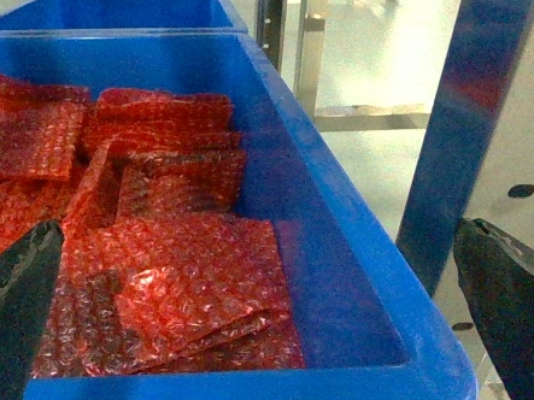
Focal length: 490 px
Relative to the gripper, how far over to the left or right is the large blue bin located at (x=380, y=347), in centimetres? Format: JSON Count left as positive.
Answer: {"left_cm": -4.3}
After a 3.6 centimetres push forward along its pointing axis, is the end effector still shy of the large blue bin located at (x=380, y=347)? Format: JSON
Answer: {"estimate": false}
